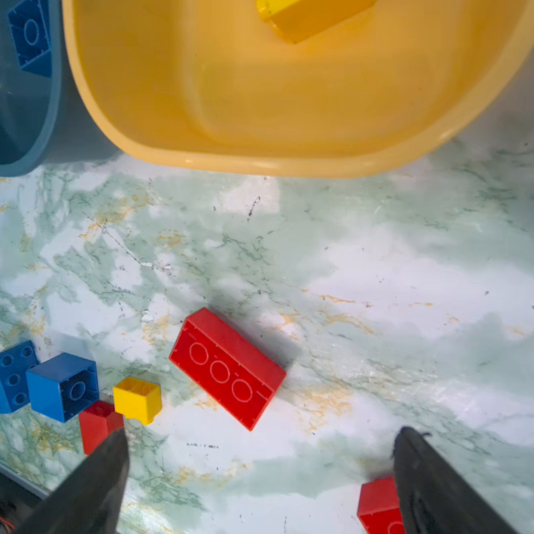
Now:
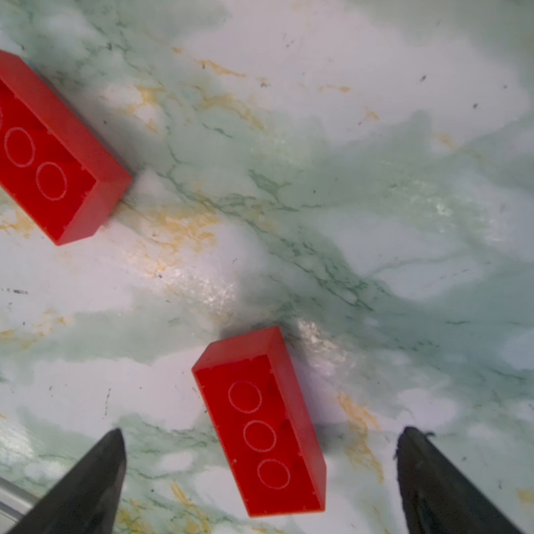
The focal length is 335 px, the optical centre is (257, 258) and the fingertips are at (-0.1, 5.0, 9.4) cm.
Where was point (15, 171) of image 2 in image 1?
[218, 386]
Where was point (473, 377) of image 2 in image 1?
out of view
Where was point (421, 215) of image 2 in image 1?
[512, 383]
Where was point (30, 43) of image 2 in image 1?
[208, 294]
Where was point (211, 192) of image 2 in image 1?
[342, 375]
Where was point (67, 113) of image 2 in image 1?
[239, 337]
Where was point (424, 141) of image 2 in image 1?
[499, 332]
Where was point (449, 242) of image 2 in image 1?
out of view
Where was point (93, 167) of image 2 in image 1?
[267, 380]
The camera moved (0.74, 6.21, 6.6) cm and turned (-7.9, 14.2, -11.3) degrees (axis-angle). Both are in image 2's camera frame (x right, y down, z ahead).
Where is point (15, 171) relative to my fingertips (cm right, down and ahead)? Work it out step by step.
In image 1: (218, 386)
Lens distortion: small, but non-square pixels can throw off triangulation
Estimated depth ≈ 12.3 cm
Right of the camera ≈ -9.0 cm
Down from the camera ≈ -3.0 cm
Offset = (right, down, depth) − fingertips = (-9.0, -3.0, 12.3) − (-0.1, 5.0, 9.4) = (-8.9, -8.0, 2.9) cm
Between the fingers? no
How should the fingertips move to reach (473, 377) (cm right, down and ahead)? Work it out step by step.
In image 1: out of view, so can't triangulate
Estimated depth ≈ 12.4 cm
Right of the camera ≈ 8.0 cm
Down from the camera ≈ 4.2 cm
Offset = (right, down, depth) − fingertips = (8.0, 4.2, 12.4) − (-0.1, 5.0, 9.4) = (8.1, -0.8, 3.0) cm
Between the fingers? no
